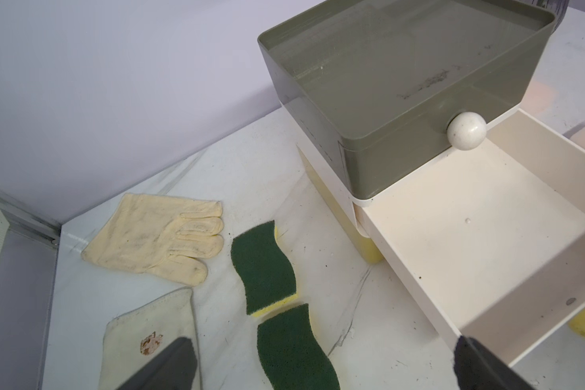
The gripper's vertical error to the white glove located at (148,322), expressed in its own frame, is 22.3 cm down.
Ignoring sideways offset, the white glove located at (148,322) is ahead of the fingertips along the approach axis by 20.0 cm.
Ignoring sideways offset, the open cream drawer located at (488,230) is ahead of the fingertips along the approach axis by 17.0 cm.
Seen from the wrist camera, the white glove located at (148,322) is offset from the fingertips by 25.0 cm to the left.
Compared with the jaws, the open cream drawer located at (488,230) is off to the right.
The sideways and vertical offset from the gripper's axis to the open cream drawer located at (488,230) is 16.5 cm to the right and 6.2 cm down.
